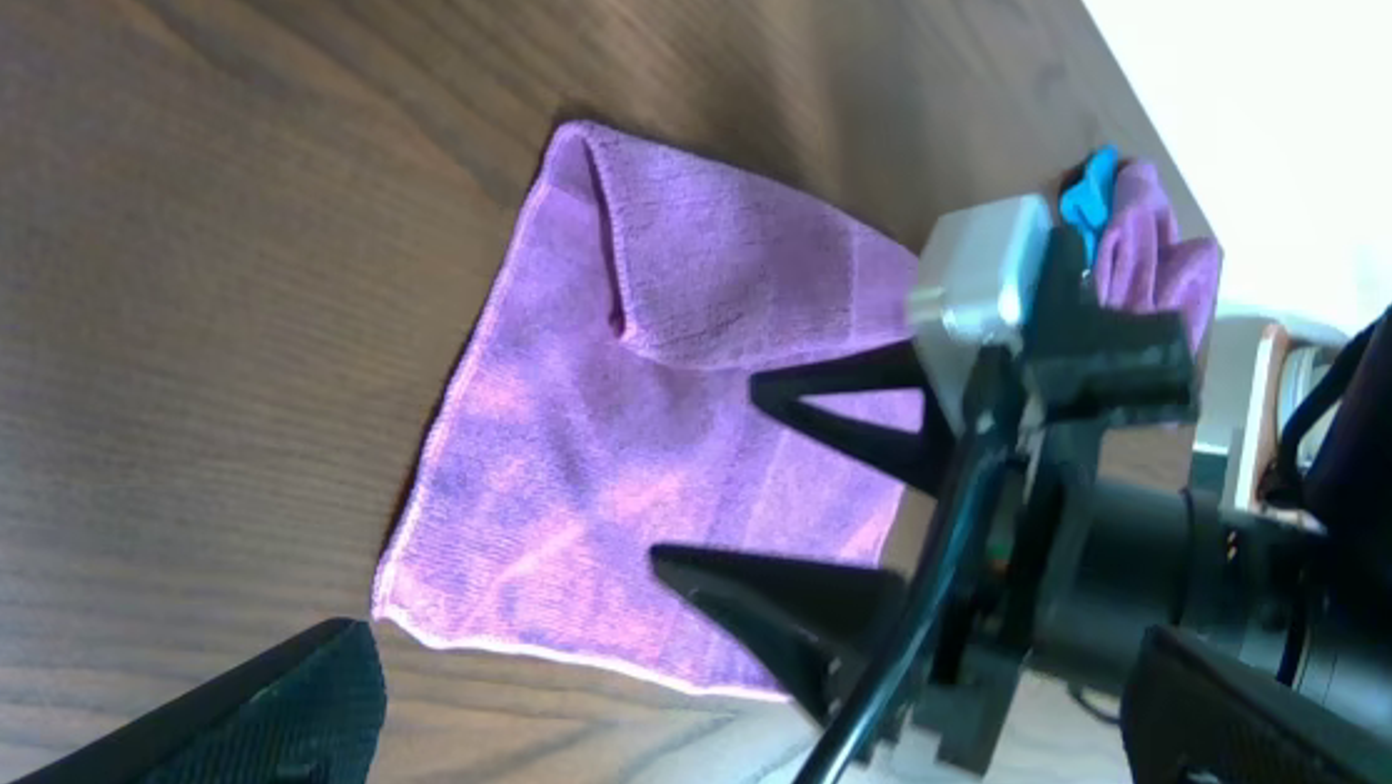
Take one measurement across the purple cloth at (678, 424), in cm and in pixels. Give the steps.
True span ≈ 22.2 cm
Opposite edges: (590, 662), (769, 183)
Span in the image = √((769 - 590)² + (662 - 183)²) = 511 px
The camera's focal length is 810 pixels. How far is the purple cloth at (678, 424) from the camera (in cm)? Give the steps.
Distance from the camera = focal length × true span / span in the image = 810 × 22.2 / 511 = 35.2 cm
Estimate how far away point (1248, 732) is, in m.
0.072
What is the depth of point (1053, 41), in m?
0.589
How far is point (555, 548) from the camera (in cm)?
30.7
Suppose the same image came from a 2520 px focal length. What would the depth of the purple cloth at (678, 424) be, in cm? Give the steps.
Distance from the camera = focal length × true span / span in the image = 2520 × 22.2 / 511 = 109.5 cm
